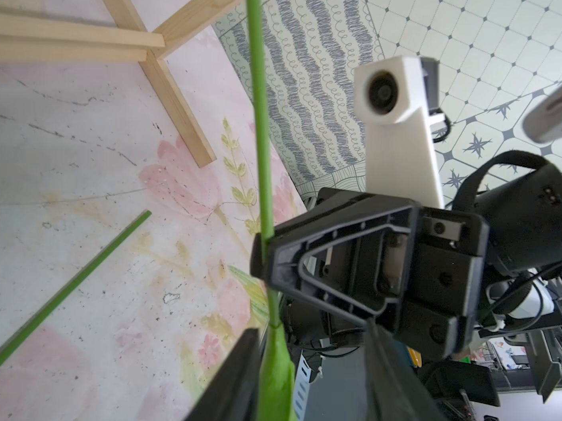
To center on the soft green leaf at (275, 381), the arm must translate left.
